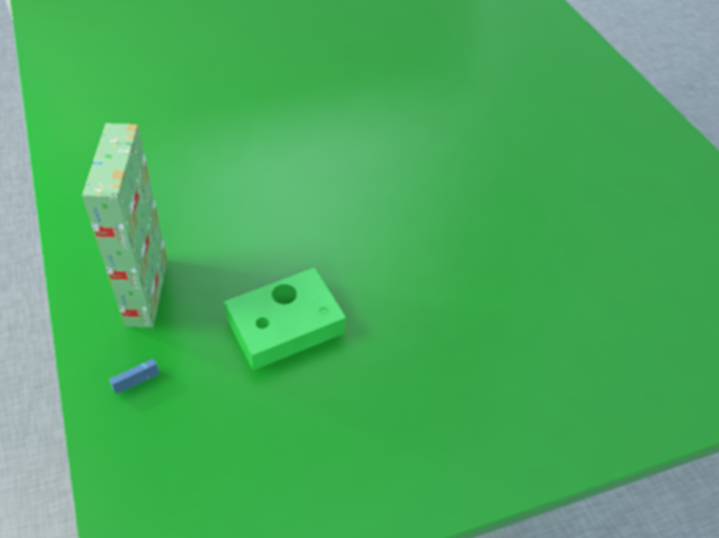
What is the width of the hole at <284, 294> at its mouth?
Approx. 2.9 centimetres.
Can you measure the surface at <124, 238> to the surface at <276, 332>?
Approx. 19.2 centimetres.
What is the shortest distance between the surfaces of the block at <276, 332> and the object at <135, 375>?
Approx. 9.3 centimetres.
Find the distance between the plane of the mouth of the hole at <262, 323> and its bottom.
Approx. 1.2 centimetres.
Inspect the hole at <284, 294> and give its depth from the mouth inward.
Approx. 2.8 centimetres.
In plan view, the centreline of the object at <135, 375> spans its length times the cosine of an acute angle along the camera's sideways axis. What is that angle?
Approx. 33°.
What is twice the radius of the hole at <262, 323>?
Approx. 1.6 centimetres.
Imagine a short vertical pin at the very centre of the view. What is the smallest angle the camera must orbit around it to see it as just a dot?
Approx. 39°.
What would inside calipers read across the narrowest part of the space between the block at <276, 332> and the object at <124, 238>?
Approx. 8.1 centimetres.
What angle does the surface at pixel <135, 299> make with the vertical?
Approx. 0°.
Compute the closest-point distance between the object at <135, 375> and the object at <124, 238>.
Approx. 5.4 centimetres.
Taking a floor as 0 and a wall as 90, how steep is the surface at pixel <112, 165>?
Approx. 0°.
